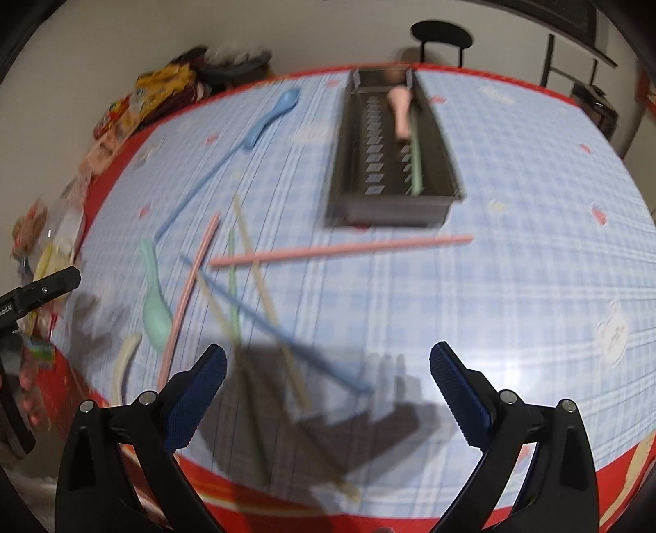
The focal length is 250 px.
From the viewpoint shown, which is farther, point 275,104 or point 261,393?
point 275,104

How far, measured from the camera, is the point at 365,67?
28.1 cm

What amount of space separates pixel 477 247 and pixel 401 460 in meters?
0.167

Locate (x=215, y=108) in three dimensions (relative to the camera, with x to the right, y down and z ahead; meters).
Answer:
(-0.234, -0.347, 0.413)

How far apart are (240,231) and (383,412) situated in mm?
200

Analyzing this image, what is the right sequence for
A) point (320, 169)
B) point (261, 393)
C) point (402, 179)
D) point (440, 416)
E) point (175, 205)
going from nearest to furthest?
point (440, 416)
point (261, 393)
point (402, 179)
point (320, 169)
point (175, 205)

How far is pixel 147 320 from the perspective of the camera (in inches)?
7.62

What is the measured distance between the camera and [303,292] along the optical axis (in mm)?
192

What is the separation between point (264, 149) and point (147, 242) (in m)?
0.189

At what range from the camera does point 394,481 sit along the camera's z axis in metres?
0.119

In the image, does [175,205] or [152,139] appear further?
[152,139]

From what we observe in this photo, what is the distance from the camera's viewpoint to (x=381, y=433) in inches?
5.40

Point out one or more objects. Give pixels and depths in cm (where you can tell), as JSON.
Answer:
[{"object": "green chopstick", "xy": [416, 163], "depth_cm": 21.7}, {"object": "black stool", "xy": [441, 35]}, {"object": "long metal tray", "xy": [340, 163], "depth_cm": 19.6}, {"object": "pink chopstick", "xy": [340, 248], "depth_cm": 19.9}, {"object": "pink spoon", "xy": [399, 109], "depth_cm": 25.8}]

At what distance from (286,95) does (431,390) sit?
16.33 inches

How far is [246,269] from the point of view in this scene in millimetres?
212

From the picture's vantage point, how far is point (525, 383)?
12.4cm

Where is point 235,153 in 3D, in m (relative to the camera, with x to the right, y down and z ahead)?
(-0.123, -0.162, 0.300)

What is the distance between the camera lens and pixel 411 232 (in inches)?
7.65
